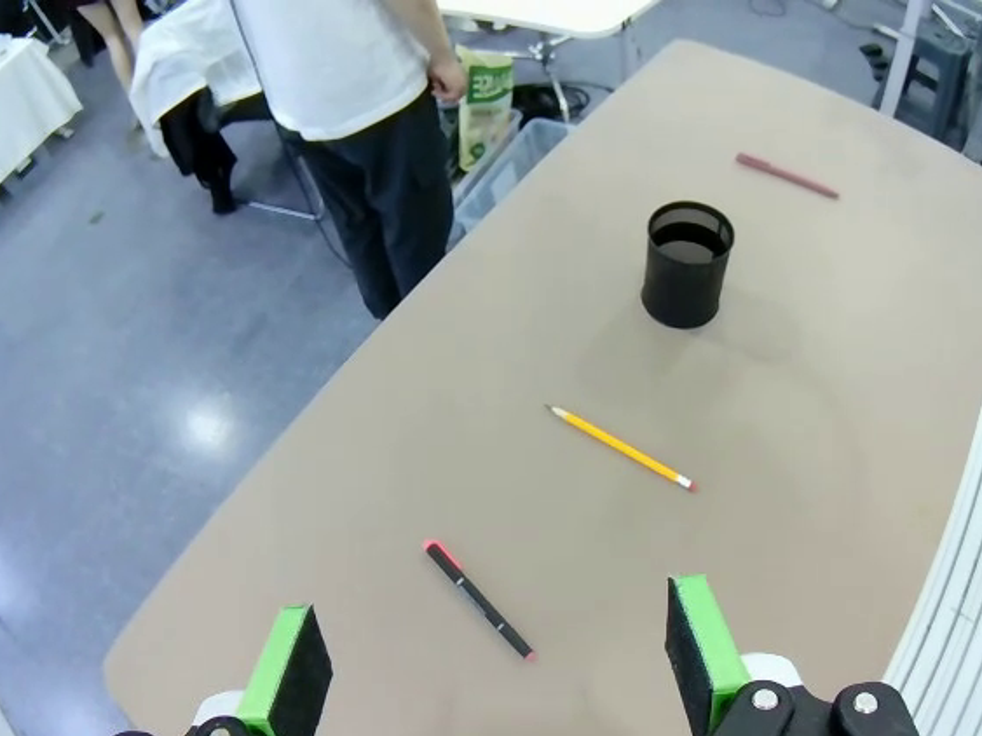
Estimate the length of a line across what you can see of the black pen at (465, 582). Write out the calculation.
Physical span ≈ 13.2 cm
Endpoints: (427, 541), (531, 655)
Span in the image = √((531 − 427)² + (655 − 541)²) = 154 px
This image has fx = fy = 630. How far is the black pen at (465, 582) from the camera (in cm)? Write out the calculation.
Depth = focal length × physical span ÷ span in the image = 630 × 13.2 ÷ 154 = 54.0 cm
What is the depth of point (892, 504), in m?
0.501
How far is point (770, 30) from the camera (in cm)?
248.5
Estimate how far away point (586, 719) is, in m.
0.466
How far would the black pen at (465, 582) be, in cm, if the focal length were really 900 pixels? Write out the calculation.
Depth = focal length × physical span ÷ span in the image = 900 × 13.2 ÷ 154 = 77.1 cm
